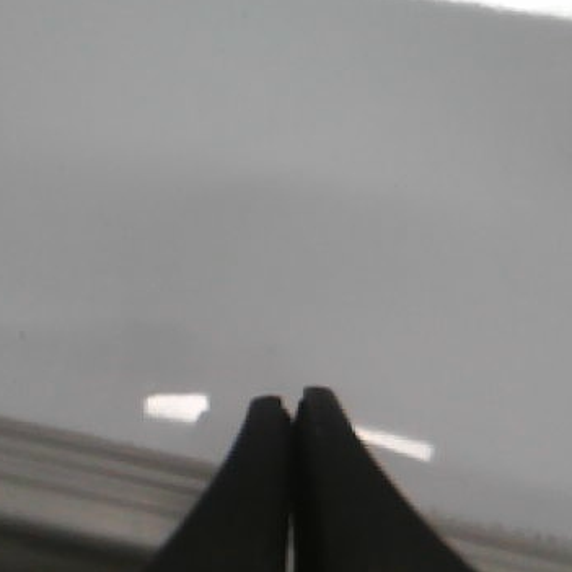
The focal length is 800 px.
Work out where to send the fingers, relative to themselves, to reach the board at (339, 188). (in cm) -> right by 0.9, up by 2.2, forward by 6.0
